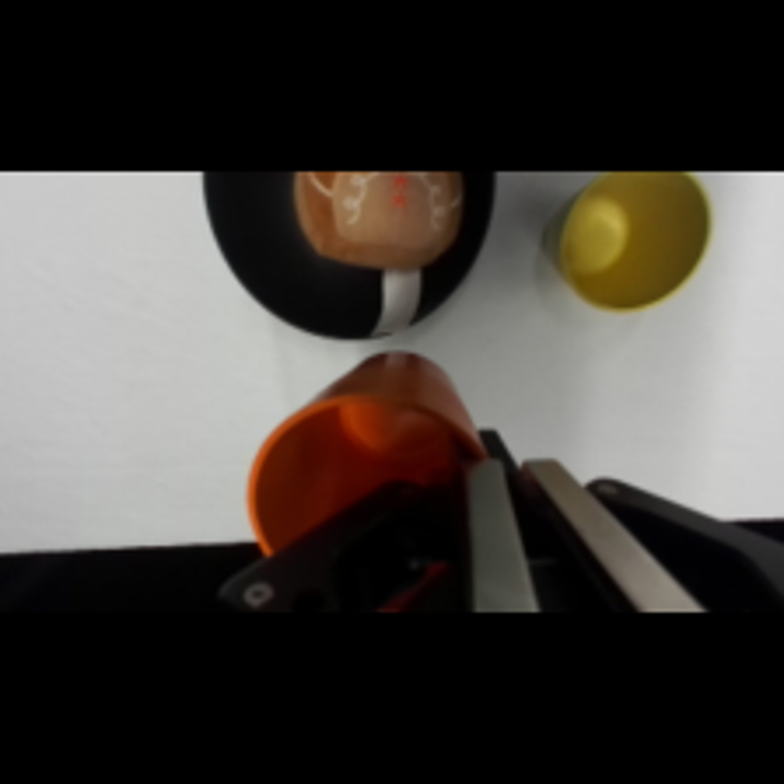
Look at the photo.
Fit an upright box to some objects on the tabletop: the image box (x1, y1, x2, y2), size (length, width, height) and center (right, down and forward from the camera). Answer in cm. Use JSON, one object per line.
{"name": "yellow cup", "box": [546, 172, 710, 312], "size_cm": [7.9, 7.4, 7.5], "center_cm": [14.1, -9.5, 27.2]}

